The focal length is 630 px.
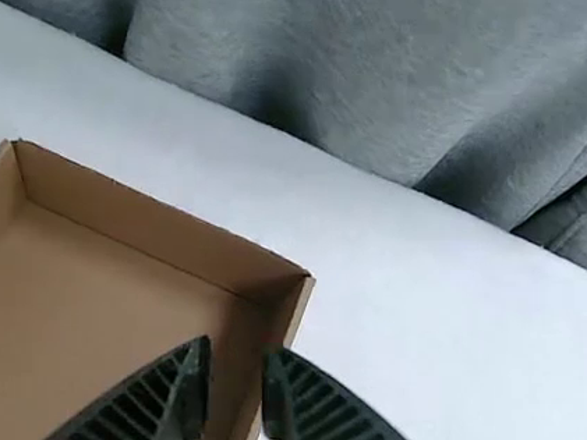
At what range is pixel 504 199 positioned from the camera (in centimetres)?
37.6

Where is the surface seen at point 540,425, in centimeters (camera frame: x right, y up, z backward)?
(13.4, -11.2, -34.5)

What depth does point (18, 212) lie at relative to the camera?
32.0 centimetres

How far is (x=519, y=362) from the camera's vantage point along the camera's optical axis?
0.359 metres

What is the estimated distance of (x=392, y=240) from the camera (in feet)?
1.240

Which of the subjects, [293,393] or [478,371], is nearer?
[293,393]

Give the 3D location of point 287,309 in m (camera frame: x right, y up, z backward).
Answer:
(-0.003, -0.044, -0.305)

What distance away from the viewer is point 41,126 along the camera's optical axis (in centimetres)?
35.1

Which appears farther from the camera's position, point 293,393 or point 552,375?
point 552,375

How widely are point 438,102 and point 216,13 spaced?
0.123m

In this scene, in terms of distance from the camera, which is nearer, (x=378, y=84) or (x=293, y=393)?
(x=293, y=393)

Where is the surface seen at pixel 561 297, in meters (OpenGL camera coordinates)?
(0.160, -0.047, -0.388)

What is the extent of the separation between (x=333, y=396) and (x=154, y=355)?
208 mm

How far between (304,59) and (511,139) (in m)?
0.117

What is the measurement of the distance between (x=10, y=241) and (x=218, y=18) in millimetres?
156

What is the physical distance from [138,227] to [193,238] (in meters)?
0.031

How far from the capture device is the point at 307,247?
1.182ft

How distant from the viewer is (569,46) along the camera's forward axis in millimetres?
294

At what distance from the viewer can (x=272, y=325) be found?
0.326m

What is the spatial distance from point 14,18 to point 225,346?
235 mm

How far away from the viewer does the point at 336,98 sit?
0.357 metres
